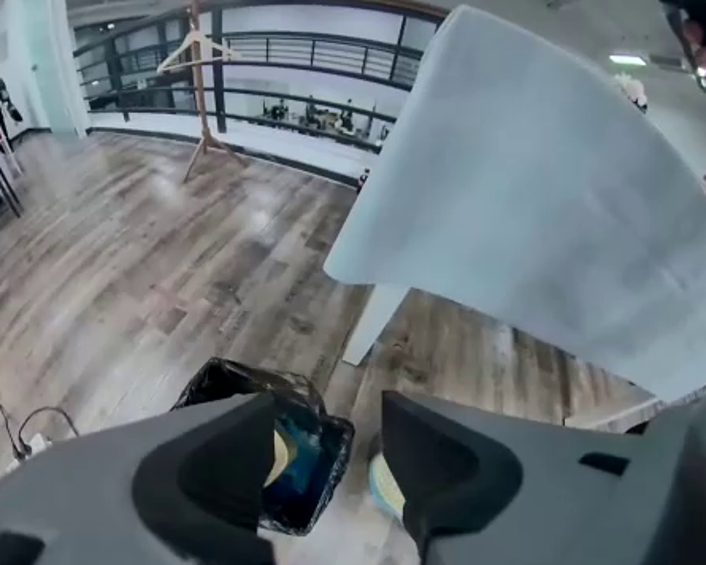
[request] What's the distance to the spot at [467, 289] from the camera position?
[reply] Somewhere near 0.316 meters.
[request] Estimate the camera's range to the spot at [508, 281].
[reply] About 0.288 meters.
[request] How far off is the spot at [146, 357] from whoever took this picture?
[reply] I'd estimate 0.549 meters.
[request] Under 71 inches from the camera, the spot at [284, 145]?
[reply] yes
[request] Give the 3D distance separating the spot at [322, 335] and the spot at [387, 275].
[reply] About 0.477 meters, straight-line.
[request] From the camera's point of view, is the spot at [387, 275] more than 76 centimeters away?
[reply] no
